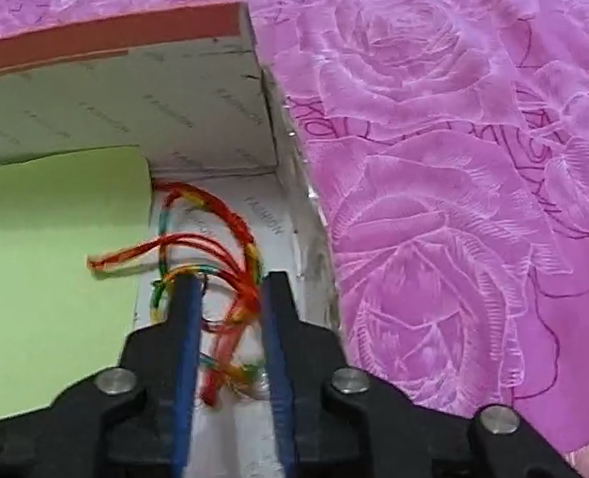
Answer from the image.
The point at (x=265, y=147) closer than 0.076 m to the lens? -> No.
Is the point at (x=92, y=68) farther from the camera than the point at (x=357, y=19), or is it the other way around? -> The point at (x=357, y=19).
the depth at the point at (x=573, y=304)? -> Around 0.147 m.
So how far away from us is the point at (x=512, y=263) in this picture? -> Around 0.158 m.
